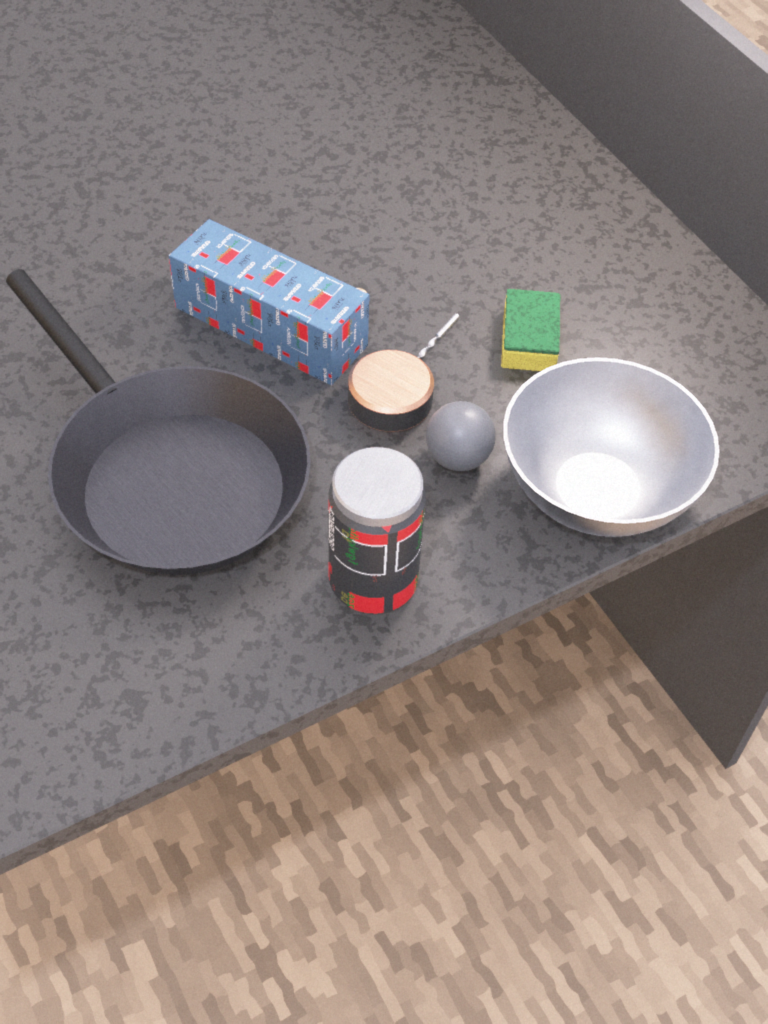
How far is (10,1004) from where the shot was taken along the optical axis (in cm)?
168.1

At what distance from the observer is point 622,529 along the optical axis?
115.8 cm

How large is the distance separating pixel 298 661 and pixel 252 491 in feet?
0.621

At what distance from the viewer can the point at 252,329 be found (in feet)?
4.407

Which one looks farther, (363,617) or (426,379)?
(426,379)

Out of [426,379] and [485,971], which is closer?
[426,379]

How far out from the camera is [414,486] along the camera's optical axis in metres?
1.077

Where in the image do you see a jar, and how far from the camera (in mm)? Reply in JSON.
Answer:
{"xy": [375, 529], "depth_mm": 1070}

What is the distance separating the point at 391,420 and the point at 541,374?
15.2 cm

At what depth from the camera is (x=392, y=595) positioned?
3.766 ft

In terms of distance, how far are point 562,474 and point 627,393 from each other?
102 millimetres

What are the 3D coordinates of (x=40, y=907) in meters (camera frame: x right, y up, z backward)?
(-0.459, -0.529, -1.758)

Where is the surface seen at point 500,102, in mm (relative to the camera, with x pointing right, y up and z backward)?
(144, 507, -1628)

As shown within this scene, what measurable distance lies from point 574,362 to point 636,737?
0.851 meters

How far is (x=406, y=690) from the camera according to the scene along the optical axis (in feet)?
6.476

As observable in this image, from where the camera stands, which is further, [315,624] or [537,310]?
[537,310]

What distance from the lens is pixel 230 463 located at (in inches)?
49.79

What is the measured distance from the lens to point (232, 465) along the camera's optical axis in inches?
49.73
